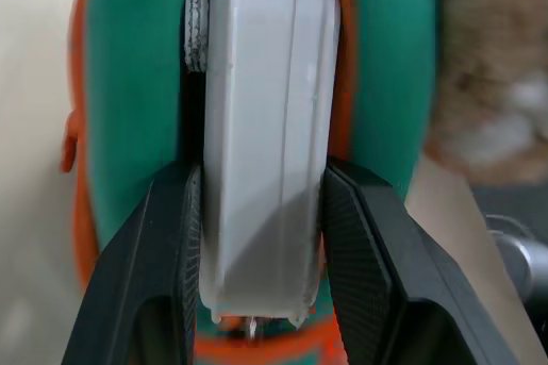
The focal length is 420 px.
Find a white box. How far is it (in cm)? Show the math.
Location: (263, 132)
Endpoints: (205, 140), (327, 147)
Apparent span = √((327 - 205)² + (147 - 140)²) = 122 px
Physical span ≈ 2.5 cm
Distance = focal length · physical span / apparent span = 420 · 2.5 / 122 = 8.6 cm
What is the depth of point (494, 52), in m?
0.09
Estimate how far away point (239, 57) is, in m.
0.08
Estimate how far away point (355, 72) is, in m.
0.10
